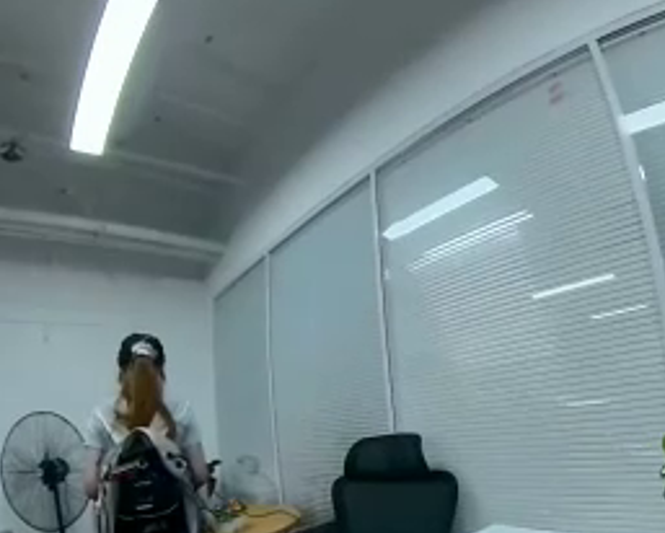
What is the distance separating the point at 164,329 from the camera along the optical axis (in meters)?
3.568

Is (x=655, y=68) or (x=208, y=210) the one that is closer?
(x=655, y=68)

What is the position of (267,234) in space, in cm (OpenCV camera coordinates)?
(-45.6, -23.0, 290.3)

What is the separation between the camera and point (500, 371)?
1.208 meters

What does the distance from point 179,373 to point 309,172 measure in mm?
2106

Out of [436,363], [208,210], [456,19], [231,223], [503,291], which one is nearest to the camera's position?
[503,291]

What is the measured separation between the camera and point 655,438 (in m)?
0.733

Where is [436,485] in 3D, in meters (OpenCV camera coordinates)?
(0.344, 0.781, 1.219)

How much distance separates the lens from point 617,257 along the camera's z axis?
0.965m

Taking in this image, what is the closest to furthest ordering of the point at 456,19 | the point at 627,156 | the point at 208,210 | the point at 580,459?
the point at 580,459, the point at 627,156, the point at 456,19, the point at 208,210

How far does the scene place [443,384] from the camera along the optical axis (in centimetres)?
139.8

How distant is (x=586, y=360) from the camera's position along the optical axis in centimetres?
96.7

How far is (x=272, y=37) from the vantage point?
278.6 cm

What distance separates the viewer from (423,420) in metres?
1.445

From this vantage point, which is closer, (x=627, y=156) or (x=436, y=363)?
(x=627, y=156)

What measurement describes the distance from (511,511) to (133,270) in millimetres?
3669

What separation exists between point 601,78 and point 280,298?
2.104 metres

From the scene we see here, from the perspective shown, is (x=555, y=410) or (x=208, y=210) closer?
(x=555, y=410)

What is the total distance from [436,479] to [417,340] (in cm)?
57.3

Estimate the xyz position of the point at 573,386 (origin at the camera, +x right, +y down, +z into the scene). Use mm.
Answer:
(714, 342, 979)

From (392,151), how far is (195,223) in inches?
100.15

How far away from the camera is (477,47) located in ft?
5.445

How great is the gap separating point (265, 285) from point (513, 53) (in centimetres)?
206.2
